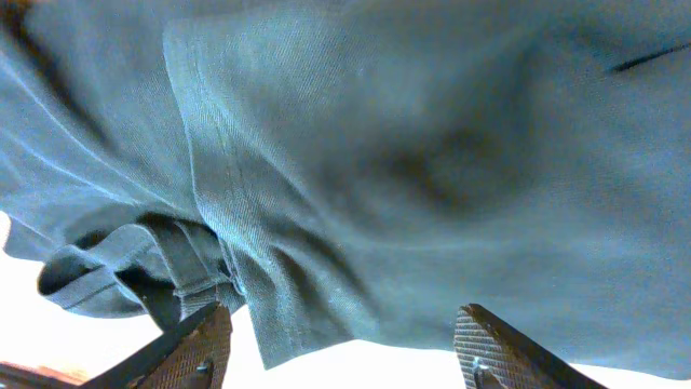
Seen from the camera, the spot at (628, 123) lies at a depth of 0.113 m.
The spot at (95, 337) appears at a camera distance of 0.324 m.
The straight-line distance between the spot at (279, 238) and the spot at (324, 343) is 0.069 m.
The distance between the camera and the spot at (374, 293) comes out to 0.175 m.
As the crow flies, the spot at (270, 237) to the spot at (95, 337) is 0.287 m.
